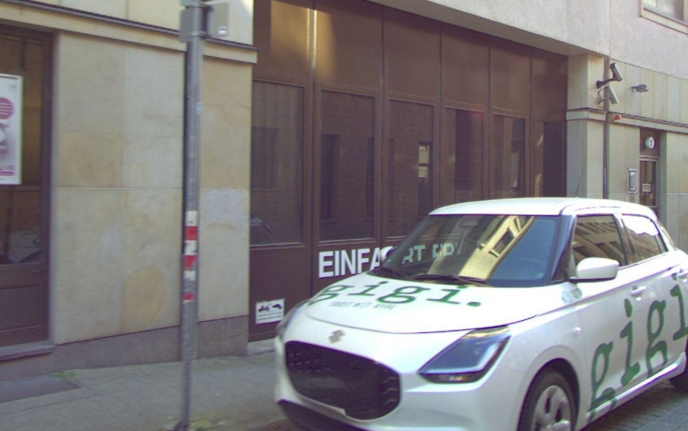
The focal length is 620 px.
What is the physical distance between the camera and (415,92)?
8724mm

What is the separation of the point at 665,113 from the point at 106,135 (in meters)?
11.8

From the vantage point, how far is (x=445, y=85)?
917 centimetres

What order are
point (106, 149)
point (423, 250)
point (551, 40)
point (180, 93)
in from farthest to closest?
point (551, 40) > point (180, 93) > point (106, 149) > point (423, 250)

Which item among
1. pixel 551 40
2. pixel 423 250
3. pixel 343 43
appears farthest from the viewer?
pixel 551 40

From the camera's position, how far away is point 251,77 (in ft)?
22.4

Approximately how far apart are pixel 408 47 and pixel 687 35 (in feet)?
27.7

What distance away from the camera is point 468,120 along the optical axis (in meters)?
9.67

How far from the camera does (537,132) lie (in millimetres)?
10915

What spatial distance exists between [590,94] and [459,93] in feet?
10.8

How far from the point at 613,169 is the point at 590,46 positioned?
89.5 inches

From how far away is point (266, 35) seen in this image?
7021 millimetres

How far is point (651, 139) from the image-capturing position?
42.5ft

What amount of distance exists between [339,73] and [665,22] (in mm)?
8828

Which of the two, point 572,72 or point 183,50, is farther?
point 572,72

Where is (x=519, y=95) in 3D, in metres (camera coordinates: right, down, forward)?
(2.91, -1.92, 10.43)

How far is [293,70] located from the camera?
7.27m

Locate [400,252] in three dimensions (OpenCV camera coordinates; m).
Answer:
(0.40, 0.26, 4.55)

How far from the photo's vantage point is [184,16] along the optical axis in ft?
13.9

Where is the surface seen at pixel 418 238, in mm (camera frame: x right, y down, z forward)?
(543, 159, 4613)

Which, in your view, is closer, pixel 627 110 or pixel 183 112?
pixel 183 112

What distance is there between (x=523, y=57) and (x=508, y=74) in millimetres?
526

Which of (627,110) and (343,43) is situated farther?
(627,110)
